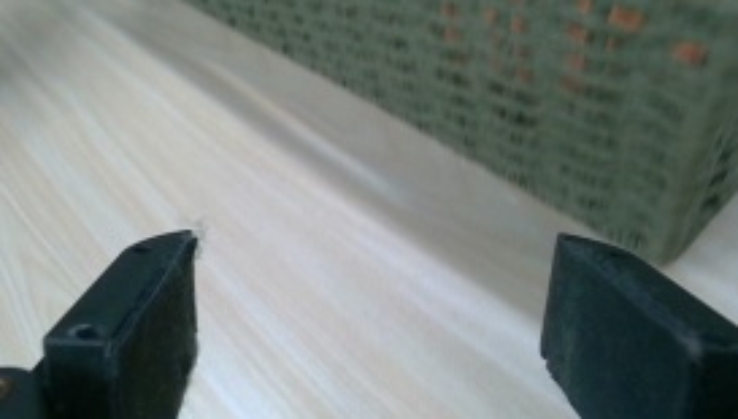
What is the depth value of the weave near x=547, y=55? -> Estimated at 172 millimeters.
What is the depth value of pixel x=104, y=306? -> Estimated at 73 millimeters.
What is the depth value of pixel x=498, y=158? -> Estimated at 236 millimeters.
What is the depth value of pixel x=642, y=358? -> Estimated at 79 millimeters.
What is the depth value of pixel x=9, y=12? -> Estimated at 457 millimeters.
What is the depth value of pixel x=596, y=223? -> Estimated at 221 millimeters.
